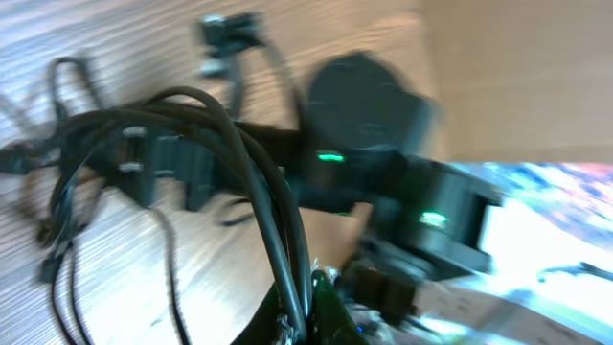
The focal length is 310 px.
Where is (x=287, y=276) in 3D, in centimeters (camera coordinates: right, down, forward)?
(-0.4, 2.4, 7.1)

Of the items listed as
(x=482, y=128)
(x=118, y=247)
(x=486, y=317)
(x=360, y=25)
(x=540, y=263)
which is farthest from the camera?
(x=482, y=128)

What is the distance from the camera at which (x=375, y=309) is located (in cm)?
47.9

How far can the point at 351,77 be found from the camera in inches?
6.23

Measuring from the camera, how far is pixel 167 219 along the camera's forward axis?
34.7 cm

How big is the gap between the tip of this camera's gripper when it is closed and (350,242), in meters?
0.51

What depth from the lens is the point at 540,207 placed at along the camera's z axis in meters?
0.83

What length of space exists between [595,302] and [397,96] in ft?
0.65

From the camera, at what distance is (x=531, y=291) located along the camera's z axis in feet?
0.70

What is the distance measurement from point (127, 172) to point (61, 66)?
6.68 inches

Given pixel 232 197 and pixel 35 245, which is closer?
pixel 35 245

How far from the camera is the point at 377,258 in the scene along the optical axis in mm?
214

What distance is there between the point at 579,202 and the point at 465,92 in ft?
1.30

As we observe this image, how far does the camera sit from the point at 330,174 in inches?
7.06

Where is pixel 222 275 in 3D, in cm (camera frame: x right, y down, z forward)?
(-10.9, 13.1, 39.9)

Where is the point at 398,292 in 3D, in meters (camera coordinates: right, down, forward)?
(0.138, 0.181, 0.468)

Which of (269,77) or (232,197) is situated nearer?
(232,197)

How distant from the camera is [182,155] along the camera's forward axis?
0.19 meters

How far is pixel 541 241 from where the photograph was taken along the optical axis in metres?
0.21

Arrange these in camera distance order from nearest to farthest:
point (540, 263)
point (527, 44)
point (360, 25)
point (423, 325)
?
point (540, 263)
point (423, 325)
point (360, 25)
point (527, 44)

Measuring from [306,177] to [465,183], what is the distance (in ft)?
0.36

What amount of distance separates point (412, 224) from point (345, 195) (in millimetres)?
46

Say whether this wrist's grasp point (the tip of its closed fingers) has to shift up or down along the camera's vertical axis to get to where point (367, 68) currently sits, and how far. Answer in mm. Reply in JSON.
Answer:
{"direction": "up", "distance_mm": 88}

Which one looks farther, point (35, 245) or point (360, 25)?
point (360, 25)

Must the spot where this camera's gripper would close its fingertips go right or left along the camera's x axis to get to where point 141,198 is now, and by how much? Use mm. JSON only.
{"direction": "left", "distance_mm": 99}

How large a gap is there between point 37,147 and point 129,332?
7.96 inches

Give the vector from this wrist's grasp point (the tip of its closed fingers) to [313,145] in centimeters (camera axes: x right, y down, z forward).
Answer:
(0.4, -4.8, 6.9)
